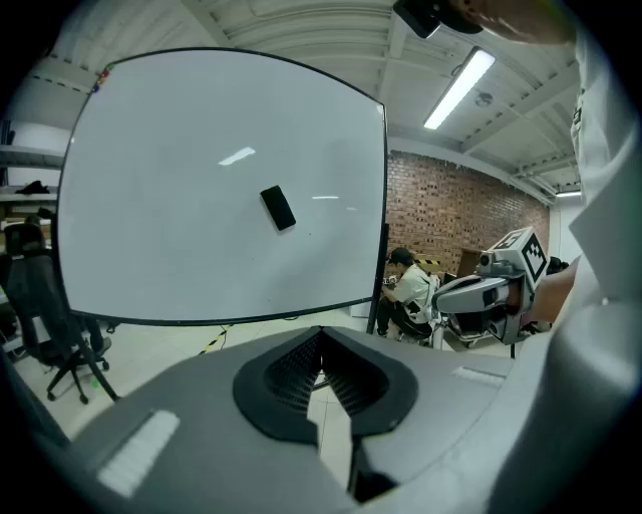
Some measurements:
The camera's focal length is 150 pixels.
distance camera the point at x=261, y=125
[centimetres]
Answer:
Depth: 32.6cm.
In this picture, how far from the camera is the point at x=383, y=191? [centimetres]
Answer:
About 56.6cm from the camera.
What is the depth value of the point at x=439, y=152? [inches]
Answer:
It's 84.7in away.
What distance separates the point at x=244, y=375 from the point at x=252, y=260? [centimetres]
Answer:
About 36.6cm, straight-line.
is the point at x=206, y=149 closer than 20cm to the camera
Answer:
Nope.
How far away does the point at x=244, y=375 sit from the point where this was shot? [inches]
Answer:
Maybe 1.9in.
